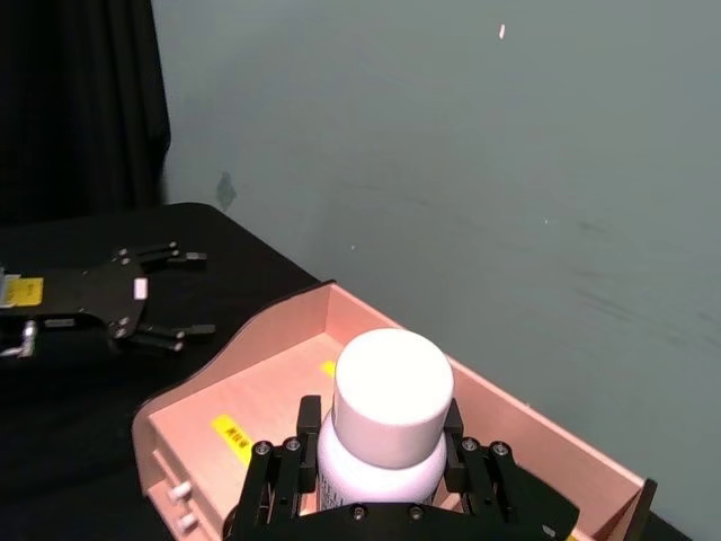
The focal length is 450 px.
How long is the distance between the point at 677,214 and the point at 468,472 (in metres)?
0.32

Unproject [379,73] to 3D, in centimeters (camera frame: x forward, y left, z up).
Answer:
(50.7, -2.5, 22.6)

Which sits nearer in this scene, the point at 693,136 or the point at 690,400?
the point at 693,136

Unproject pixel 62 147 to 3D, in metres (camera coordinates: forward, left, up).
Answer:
(0.913, 0.613, 0.258)

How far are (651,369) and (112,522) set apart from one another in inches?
17.81

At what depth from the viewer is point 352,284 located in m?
0.64

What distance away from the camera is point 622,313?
15.24 inches

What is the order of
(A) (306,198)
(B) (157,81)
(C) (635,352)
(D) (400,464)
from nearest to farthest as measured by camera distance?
(D) (400,464), (C) (635,352), (A) (306,198), (B) (157,81)

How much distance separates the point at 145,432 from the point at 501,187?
37.5 cm

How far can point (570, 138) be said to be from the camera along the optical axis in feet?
1.24

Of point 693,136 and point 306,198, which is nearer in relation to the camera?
point 693,136

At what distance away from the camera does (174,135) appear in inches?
36.57

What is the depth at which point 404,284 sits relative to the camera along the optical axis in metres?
0.57

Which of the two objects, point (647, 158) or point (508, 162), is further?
point (508, 162)

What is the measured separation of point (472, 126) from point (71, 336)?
1.603 feet

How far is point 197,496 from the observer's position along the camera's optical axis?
28.7 centimetres

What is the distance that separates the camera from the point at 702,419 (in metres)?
0.36

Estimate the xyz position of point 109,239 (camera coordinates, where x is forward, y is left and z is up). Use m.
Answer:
(0.705, 0.396, 0.050)

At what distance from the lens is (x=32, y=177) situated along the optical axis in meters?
0.90

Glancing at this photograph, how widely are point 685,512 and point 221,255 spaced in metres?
0.65

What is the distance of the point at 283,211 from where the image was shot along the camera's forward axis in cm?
71.6

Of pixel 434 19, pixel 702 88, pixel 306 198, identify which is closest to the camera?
pixel 702 88

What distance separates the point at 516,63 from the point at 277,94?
37.0 centimetres
